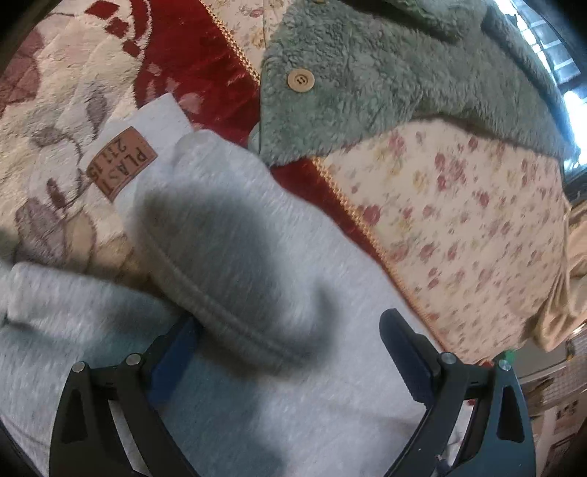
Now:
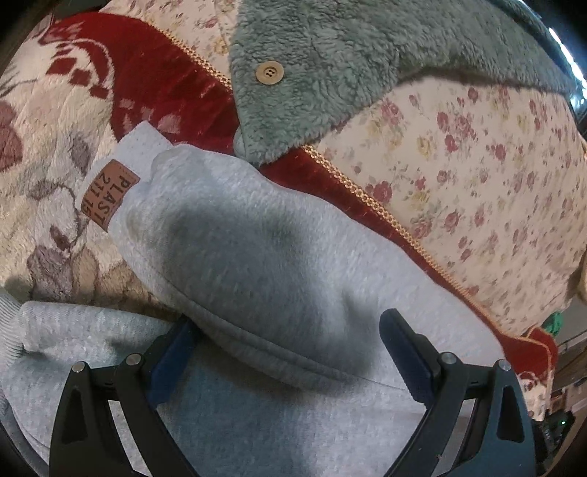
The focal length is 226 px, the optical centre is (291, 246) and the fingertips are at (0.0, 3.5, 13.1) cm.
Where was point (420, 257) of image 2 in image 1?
[392, 279]
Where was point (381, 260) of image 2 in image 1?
[365, 276]
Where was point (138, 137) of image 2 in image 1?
[160, 109]
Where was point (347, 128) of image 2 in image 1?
[356, 149]
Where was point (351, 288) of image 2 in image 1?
[336, 298]
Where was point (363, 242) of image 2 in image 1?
[352, 257]
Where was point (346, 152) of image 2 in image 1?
[349, 171]
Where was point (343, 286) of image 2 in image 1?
[330, 295]
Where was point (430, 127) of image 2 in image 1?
[427, 165]
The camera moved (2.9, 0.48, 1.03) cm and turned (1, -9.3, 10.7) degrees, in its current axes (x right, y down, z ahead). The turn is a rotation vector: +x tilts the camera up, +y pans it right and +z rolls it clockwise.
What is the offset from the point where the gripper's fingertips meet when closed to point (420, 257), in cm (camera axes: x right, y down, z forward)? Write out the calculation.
In image 1: (392, 279)
Lens distortion: too large to triangulate
Estimated depth ≈ 26.5 cm
Right of the camera ≈ 17.2 cm
Down from the camera ≈ 1.5 cm
From the fingertips = (right, down, depth) - fingertips = (17.2, 1.5, 26.5) - (0.0, 3.5, 13.1) = (17.2, -2.0, 13.4) cm
Between the fingers? no
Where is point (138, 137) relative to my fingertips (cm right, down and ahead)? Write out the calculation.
In image 1: (160, 109)
Lens distortion: too large to triangulate
Estimated depth ≈ 14.0 cm
Right of the camera ≈ -12.7 cm
Down from the camera ≈ -9.1 cm
From the fingertips = (right, down, depth) - fingertips = (-12.7, -9.1, 14.0) - (0.0, 3.5, 13.1) = (-12.7, -12.6, 0.9) cm
Between the fingers? no
